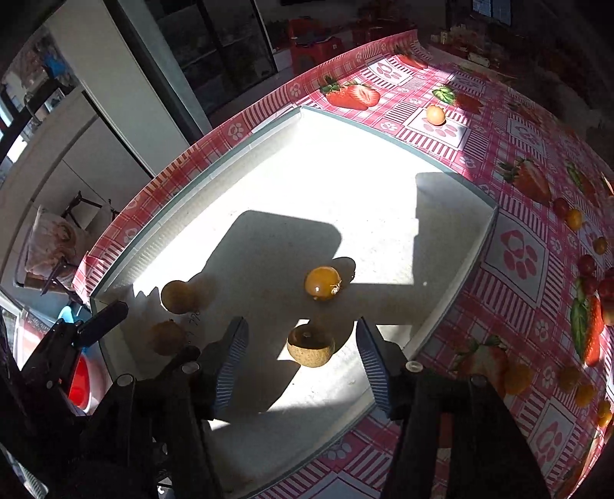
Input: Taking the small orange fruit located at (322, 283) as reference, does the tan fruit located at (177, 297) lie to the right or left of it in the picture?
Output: left
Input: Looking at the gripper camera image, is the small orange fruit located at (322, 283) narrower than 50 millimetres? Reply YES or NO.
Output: YES
